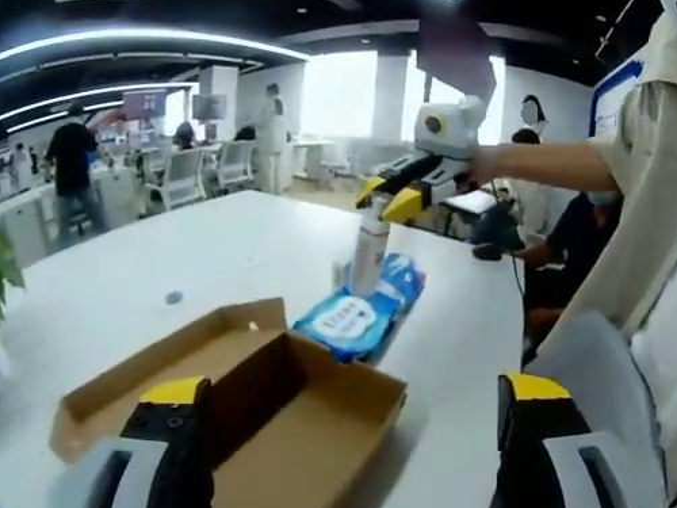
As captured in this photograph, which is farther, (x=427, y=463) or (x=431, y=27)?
(x=431, y=27)

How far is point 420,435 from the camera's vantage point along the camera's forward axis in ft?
0.918

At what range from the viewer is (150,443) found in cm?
5.5

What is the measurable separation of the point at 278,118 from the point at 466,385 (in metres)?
3.687

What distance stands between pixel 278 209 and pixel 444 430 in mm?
914

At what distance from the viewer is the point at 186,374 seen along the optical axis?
1.043 feet

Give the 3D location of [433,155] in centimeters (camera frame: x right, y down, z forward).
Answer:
(11.9, -12.5, 33.0)

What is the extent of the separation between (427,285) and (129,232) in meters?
0.931

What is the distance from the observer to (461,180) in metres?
0.317

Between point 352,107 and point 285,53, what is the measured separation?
1.749m

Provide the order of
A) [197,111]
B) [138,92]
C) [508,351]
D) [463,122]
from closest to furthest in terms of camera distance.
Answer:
[463,122] → [508,351] → [138,92] → [197,111]

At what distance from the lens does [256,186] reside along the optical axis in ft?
12.203

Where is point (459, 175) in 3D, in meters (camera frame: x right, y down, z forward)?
(0.142, -0.093, 0.307)

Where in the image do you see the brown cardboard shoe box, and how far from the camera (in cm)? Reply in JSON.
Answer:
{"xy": [299, 405], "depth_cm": 31.7}

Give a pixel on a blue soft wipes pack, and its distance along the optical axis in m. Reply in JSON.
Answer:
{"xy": [359, 314], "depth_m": 0.437}

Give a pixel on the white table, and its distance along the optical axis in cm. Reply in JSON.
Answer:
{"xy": [224, 256], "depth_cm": 67.1}

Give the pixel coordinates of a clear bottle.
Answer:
(370, 244)

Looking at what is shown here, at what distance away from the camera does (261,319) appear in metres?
0.357

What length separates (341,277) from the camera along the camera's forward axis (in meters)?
0.543

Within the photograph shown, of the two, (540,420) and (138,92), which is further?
(138,92)

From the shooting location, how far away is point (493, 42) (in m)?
3.084
